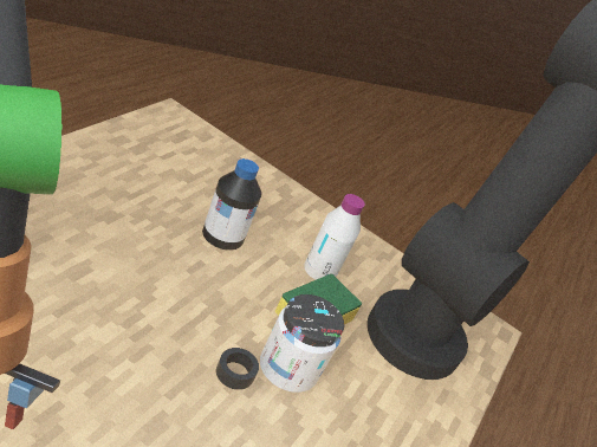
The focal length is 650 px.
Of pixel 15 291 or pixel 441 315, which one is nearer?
pixel 15 291

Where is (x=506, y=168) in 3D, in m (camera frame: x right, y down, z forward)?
(0.246, -0.065, 0.766)

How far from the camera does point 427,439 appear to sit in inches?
31.02

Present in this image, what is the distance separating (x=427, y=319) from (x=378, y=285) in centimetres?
15.8

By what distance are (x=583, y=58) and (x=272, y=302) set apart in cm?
48.0

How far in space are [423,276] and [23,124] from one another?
21.89 inches

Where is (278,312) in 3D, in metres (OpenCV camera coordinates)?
(-0.026, 0.119, 0.864)

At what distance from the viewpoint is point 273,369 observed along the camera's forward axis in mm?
759

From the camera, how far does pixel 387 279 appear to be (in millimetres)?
1009

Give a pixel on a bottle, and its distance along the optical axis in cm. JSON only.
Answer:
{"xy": [335, 238], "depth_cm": 90.4}

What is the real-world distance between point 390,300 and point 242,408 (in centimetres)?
28.3

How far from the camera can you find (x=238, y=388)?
2.460 feet

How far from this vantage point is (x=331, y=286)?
2.932 ft

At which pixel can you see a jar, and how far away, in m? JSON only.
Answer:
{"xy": [302, 343], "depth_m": 0.725}

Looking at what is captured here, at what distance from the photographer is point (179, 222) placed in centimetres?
94.6

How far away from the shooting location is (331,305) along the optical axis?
0.767 metres

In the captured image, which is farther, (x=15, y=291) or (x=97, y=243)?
(x=97, y=243)

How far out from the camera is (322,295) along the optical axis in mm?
874
